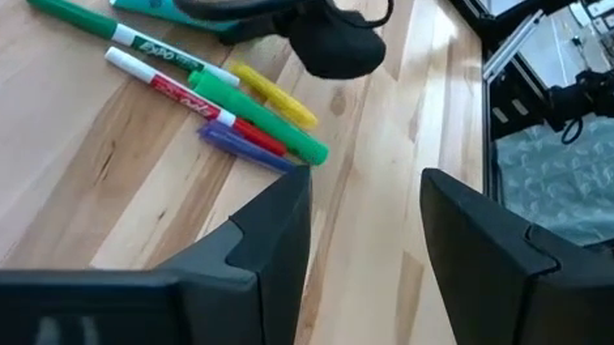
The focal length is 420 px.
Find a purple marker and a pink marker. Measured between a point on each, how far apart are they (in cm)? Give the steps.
Purple marker: pixel (218, 133), depth ≈ 28.9 cm
Pink marker: pixel (166, 85), depth ≈ 27.5 cm
Difference across the image ≈ 4.4 cm
Depth difference = 28.9 - 27.5 = 1.4 cm
Total distance = sqrt(difference across the image^2 + depth difference^2) = sqrt(4.4^2 + 1.4^2) = 4.6 cm
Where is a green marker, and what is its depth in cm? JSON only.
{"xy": [102, 26], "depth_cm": 25.8}
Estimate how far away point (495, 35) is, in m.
0.754
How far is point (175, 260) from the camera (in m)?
0.060
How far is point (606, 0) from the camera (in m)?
4.669
